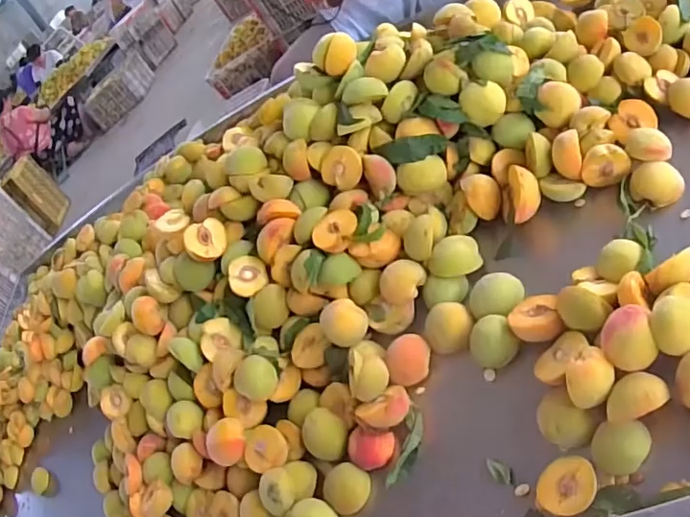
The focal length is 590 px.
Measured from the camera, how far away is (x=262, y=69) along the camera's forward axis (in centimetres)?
224.6

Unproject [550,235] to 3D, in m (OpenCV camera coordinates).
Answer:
(0.268, -0.030, 0.740)

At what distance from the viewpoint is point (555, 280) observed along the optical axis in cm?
74.7

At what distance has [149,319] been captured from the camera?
0.89 metres

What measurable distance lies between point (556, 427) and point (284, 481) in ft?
1.06

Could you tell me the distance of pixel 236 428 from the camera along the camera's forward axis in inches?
29.05

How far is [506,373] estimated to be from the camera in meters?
0.63

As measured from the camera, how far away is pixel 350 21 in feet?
4.94

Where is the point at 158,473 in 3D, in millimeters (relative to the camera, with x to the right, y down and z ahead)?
(-297, 293, 803)

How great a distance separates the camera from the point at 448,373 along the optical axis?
2.218 ft

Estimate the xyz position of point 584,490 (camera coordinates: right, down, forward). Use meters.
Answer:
(0.202, 0.210, 0.468)

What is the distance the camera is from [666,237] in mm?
597

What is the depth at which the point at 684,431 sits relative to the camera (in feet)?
1.54
